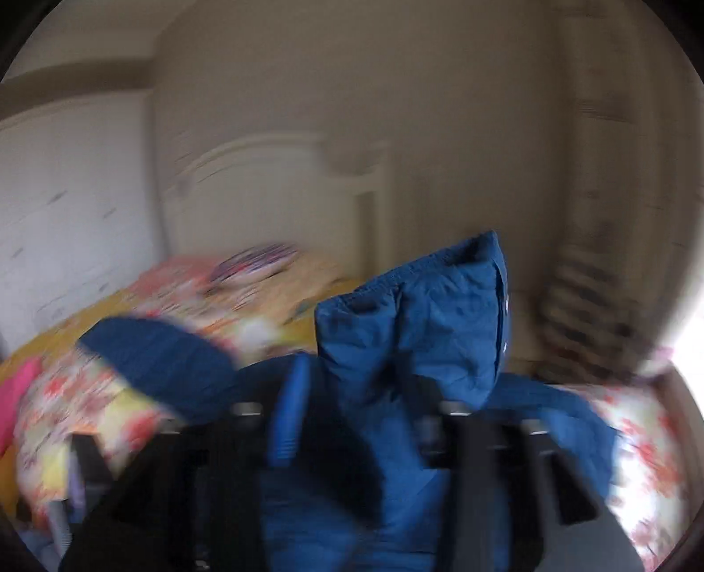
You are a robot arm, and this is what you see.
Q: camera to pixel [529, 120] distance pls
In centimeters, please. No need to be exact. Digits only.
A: 66
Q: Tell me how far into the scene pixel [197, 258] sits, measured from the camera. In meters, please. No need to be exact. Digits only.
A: 1.50
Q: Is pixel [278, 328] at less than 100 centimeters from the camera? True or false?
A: true
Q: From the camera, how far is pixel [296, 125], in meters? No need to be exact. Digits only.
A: 1.04
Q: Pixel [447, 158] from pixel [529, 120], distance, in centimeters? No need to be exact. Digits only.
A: 35
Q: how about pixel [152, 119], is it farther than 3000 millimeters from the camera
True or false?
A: false
